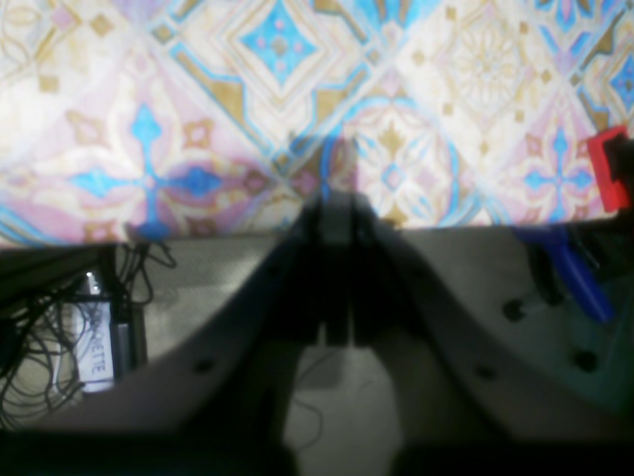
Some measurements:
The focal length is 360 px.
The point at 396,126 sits 0.20 m from the camera.
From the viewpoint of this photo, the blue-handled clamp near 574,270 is 0.29 m away.
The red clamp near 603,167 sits 0.23 m from the camera.
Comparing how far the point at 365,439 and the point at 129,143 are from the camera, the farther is the point at 365,439.
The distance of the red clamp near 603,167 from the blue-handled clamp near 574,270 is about 0.10 m.
